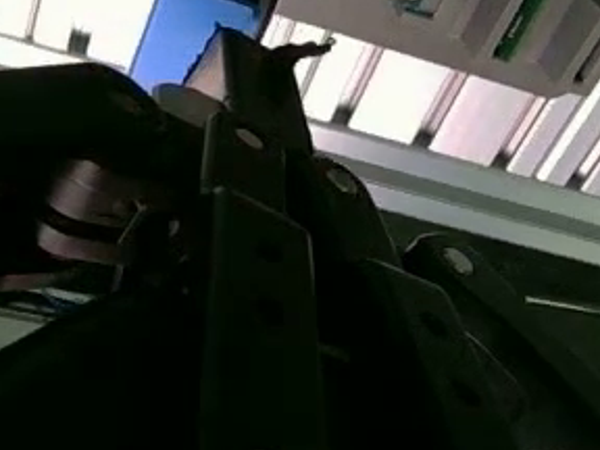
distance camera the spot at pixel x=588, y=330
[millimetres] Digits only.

1636

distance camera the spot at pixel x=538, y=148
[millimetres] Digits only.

388

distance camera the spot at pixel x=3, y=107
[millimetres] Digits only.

96

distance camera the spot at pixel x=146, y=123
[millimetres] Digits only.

113

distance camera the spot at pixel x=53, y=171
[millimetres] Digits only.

102

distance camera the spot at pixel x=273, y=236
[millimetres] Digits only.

97

